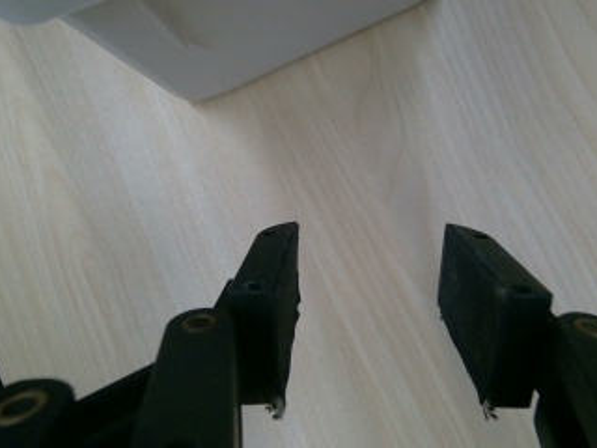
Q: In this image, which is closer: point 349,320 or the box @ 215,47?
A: It looks like the box @ 215,47 is nearer.
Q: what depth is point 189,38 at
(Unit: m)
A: Maybe 0.153 m.
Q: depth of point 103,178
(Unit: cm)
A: Looks like 23.0 cm.
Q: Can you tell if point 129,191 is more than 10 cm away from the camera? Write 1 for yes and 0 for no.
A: 1
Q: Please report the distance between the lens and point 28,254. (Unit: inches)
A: About 9.2 in from the camera.
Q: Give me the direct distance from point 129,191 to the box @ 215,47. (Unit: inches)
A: Somewhere around 3.9 in.
